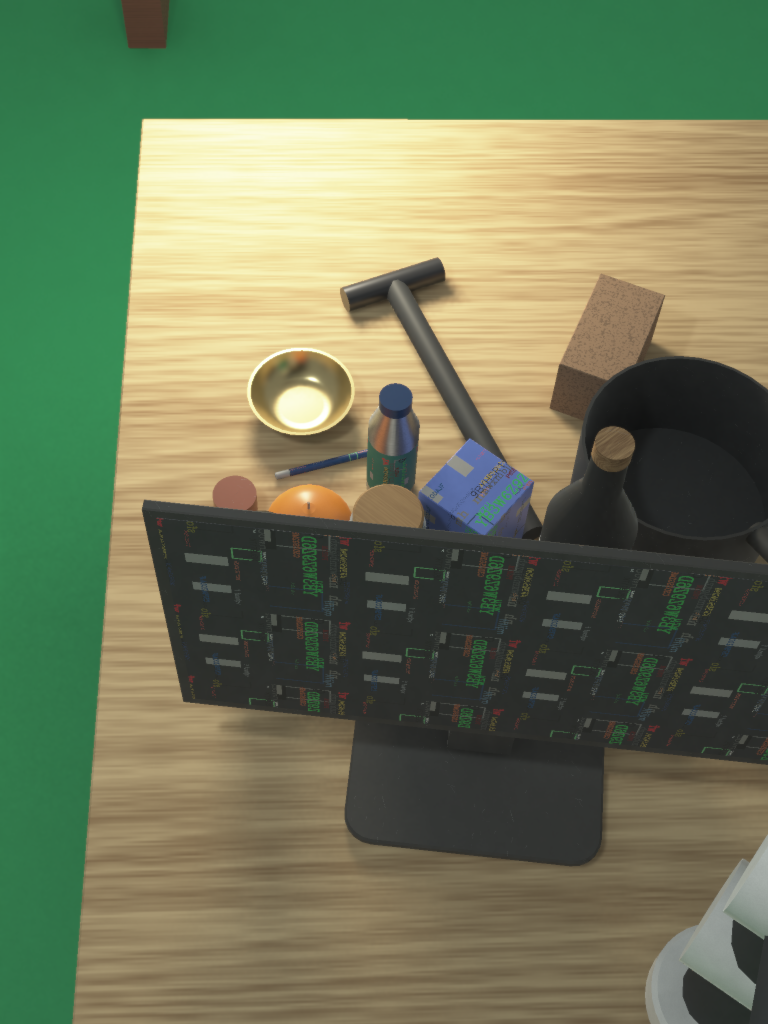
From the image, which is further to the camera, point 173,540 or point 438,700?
point 438,700

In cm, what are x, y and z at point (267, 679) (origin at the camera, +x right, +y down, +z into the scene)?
(-9.3, 13.4, 116.5)

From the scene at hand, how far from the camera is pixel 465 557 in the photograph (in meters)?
0.96

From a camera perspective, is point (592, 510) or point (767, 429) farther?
point (767, 429)

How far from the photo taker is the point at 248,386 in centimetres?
144.6

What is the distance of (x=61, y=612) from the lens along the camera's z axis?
7.780 ft

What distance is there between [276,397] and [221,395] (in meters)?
0.06

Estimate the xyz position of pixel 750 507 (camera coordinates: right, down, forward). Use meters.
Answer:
(0.356, -0.004, 1.419)

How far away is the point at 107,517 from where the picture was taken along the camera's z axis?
8.091ft

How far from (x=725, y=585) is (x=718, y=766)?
37.4 centimetres

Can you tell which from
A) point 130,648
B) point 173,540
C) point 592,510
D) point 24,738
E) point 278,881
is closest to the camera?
point 173,540

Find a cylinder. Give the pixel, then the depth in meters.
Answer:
(235, 494), 1.382 meters

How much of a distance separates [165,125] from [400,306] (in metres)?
0.38

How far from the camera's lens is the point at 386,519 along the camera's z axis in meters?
1.24

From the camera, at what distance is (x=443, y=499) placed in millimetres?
1275

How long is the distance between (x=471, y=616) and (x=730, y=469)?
50.6 centimetres

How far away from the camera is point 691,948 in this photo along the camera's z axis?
1012 millimetres

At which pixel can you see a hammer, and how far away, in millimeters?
(430, 350), 1480 millimeters

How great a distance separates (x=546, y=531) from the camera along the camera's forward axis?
3.908 feet
